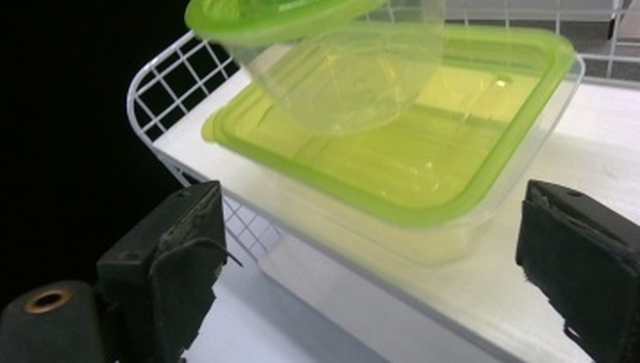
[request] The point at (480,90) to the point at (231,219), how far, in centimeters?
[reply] About 42.6 centimeters apart.
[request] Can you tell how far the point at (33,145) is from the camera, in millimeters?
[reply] Maybe 588 millimeters.
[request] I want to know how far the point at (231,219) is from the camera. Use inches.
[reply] That's 21.2 inches.
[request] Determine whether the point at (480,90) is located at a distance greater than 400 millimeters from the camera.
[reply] nope
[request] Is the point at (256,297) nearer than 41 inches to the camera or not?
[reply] yep
